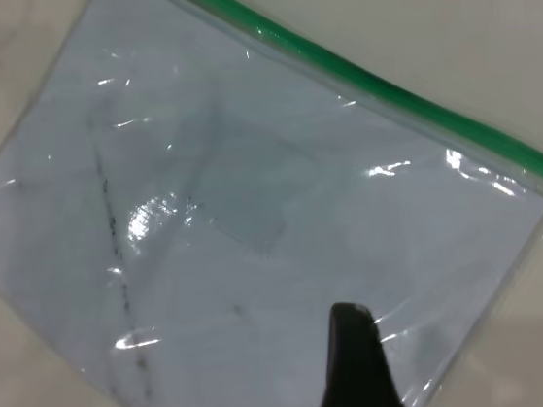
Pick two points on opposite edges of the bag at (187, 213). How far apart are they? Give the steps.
Actual size: about 31.0 cm
Edges: (11, 130), (464, 345)
Apparent size = sqrt((464 - 11)^2 + (345 - 130)^2) = 501 px
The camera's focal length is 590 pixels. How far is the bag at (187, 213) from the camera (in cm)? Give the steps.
Distance = focal length * actual size / apparent size = 590 * 31.0 / 501 = 36.5 cm
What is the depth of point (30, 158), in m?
0.40
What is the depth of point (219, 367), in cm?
32.2
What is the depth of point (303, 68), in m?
0.35
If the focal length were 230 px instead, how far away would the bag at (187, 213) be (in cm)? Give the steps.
Distance = focal length * actual size / apparent size = 230 * 31.0 / 501 = 14.2 cm
